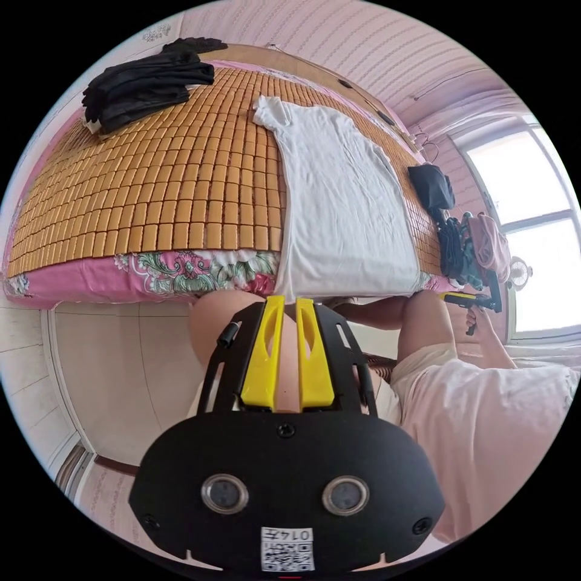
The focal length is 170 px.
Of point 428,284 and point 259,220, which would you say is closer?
point 259,220

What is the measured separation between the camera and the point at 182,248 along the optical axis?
0.717 ft

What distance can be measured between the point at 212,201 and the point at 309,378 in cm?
29.4

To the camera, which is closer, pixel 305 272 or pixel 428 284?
pixel 305 272

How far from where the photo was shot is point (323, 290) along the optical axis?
358 mm

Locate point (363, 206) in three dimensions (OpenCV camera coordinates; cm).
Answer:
(19.2, -24.4, 40.5)

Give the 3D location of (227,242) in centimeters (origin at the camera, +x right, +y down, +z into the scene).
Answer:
(-10.2, -8.3, 24.7)

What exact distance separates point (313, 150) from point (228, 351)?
0.503 meters

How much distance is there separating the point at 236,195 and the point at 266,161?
0.123 meters

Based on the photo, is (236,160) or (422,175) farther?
(422,175)

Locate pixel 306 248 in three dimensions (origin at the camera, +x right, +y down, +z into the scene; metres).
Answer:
(0.026, -0.090, 0.313)

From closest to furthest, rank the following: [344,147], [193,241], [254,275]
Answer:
[193,241]
[254,275]
[344,147]

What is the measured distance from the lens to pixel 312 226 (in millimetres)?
322

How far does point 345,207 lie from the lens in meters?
0.371

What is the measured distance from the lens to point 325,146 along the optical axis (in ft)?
1.244

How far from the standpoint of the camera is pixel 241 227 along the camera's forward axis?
0.849ft

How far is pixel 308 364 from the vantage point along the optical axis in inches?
2.91

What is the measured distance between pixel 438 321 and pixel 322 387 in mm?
615

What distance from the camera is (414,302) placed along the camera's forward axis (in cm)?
58.8

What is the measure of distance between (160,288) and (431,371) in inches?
22.08

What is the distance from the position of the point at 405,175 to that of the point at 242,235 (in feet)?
2.917

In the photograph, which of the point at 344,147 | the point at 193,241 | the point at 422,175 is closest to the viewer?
the point at 193,241

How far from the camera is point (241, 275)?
0.273 m
